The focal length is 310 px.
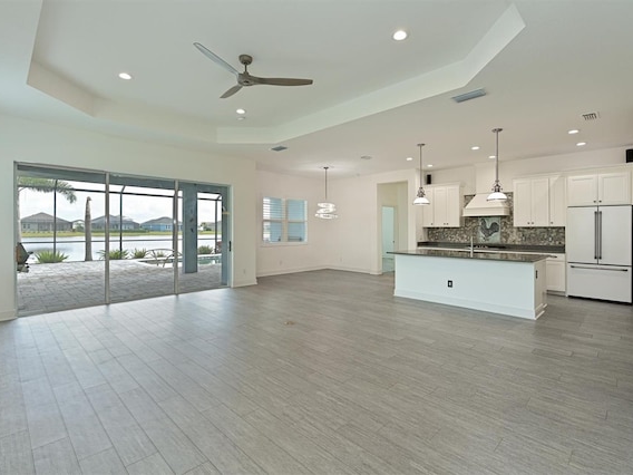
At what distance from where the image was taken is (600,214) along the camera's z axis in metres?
5.87

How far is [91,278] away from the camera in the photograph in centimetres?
605

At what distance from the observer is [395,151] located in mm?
6838

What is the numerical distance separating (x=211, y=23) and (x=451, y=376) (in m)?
4.10

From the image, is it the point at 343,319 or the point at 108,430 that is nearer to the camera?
the point at 108,430

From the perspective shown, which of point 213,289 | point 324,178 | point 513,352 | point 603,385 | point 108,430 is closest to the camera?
point 108,430

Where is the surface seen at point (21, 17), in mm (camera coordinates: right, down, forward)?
(-2485, -1859, 2731)

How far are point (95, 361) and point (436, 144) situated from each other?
6.41 m

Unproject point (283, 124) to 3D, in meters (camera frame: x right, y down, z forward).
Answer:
(-0.62, -2.17, 6.05)

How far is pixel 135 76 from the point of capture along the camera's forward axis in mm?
4183

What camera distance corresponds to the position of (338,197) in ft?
35.5

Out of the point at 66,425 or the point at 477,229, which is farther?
the point at 477,229

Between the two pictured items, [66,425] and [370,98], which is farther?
[370,98]

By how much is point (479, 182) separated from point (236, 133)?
5977mm

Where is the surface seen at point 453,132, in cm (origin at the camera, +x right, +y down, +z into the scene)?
(240, -185, 545)

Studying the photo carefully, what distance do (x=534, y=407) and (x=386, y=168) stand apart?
7248mm

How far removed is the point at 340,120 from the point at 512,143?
3616 millimetres

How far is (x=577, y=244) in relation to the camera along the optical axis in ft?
20.0

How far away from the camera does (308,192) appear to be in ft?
34.5

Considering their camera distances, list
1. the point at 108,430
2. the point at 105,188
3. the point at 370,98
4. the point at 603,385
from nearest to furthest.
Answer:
the point at 108,430
the point at 603,385
the point at 370,98
the point at 105,188

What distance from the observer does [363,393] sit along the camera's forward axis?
8.67 ft

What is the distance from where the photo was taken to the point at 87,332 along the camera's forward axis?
4.30 meters

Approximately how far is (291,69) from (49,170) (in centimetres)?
458
